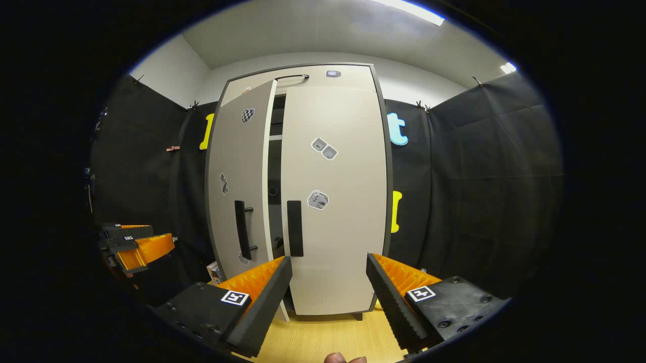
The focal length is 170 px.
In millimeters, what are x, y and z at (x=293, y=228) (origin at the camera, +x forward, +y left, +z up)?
(362, 70, -113)

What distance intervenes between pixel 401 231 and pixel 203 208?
1445 millimetres

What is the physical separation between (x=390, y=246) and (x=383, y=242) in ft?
2.724

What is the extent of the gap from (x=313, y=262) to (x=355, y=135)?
38.2cm

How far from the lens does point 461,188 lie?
2.579 feet

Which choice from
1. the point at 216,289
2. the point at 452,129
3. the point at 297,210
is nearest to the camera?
the point at 216,289

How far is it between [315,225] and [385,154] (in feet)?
0.867

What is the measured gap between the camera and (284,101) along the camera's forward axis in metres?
0.443

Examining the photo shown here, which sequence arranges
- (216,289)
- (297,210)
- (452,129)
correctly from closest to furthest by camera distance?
(216,289)
(297,210)
(452,129)

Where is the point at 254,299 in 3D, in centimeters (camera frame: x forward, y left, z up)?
(6.9, 4.3, -8.1)

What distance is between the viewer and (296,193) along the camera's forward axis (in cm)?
37.2

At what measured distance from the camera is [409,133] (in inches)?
43.83

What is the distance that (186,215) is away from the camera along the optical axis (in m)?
0.834

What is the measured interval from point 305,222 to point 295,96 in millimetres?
386

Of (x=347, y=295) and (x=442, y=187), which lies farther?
(x=442, y=187)

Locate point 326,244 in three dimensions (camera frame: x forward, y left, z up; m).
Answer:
(0.373, -0.007, -0.165)

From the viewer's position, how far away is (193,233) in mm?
842

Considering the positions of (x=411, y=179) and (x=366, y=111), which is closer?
(x=366, y=111)

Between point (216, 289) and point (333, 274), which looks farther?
point (333, 274)

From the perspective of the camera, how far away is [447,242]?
85.1 centimetres

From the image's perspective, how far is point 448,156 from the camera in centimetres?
91.3

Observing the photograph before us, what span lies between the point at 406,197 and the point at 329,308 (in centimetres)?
98.8

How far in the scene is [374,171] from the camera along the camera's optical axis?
0.379m
